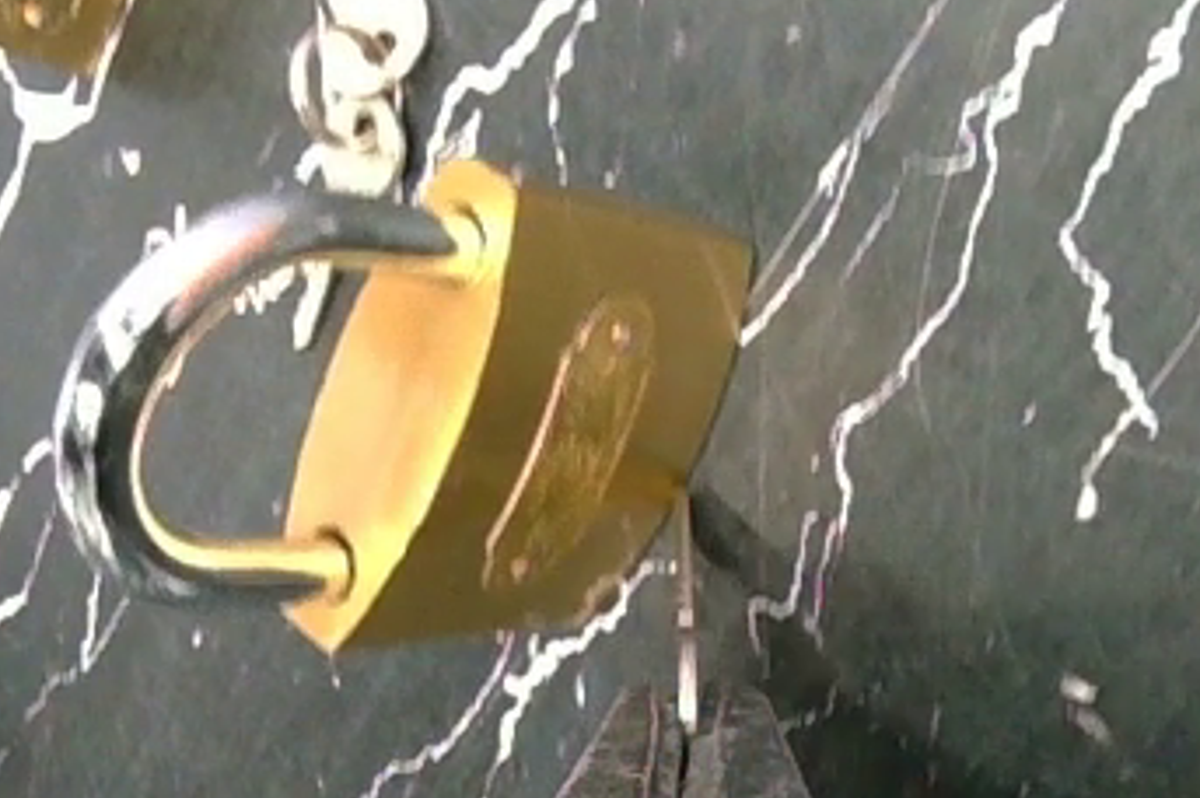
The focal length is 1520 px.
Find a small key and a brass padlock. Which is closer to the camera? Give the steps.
Small key: at (372, 1), depth ≈ 19.2 cm
Brass padlock: at (537, 348), depth ≈ 13.6 cm
Compare the depths: 13.6 < 19.2
Answer: brass padlock
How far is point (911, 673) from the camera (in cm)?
15.4
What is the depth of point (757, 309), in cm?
16.4
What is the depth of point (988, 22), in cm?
15.0
